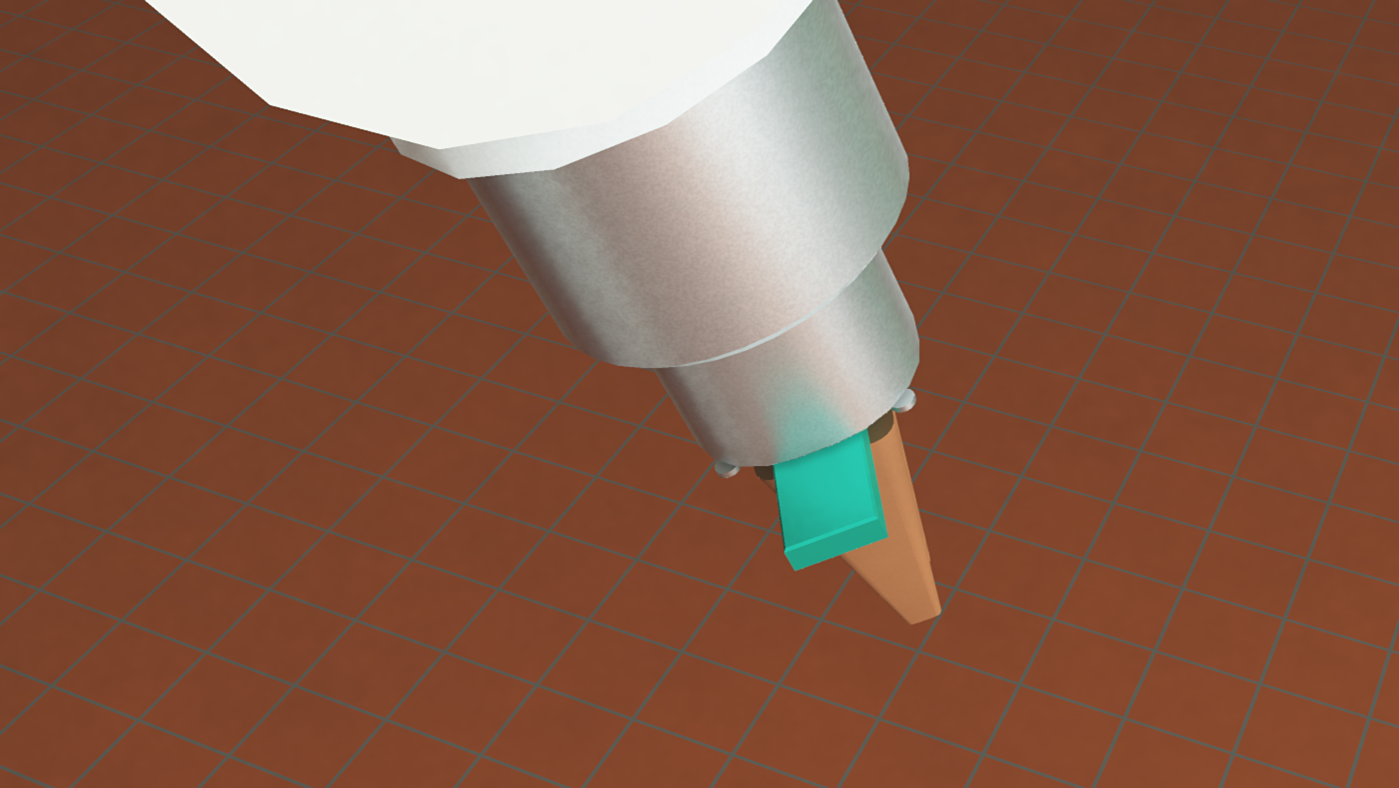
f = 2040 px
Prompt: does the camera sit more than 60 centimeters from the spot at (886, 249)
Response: Yes

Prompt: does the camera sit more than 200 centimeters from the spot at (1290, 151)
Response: No

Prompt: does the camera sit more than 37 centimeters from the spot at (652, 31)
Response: No

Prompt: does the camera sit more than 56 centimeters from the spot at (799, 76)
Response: No

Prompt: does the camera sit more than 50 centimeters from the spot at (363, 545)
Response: Yes

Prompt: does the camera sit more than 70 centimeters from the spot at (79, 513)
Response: Yes

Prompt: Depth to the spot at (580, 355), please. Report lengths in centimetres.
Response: 113.6 centimeters, roughly.

